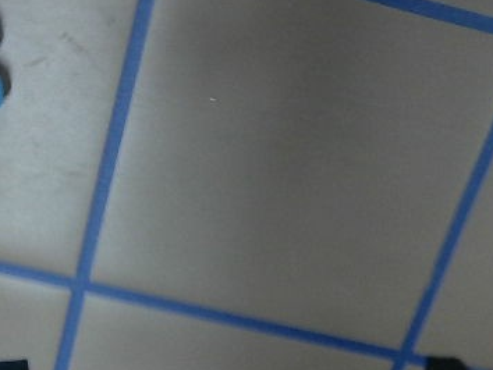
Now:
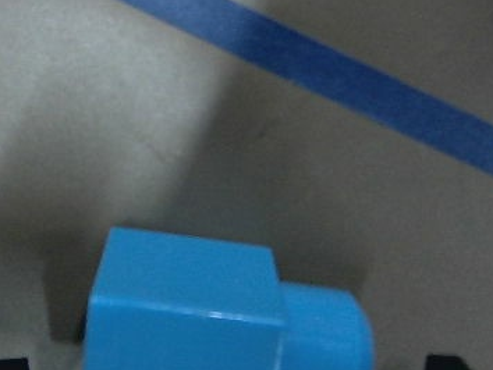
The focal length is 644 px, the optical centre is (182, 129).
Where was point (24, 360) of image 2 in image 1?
on the gripper
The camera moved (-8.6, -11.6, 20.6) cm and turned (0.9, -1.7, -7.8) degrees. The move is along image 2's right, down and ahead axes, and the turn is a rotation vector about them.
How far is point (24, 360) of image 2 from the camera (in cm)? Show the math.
Match in image 1: it moves with the camera, so can't triangulate
Depth ≈ 14.1 cm
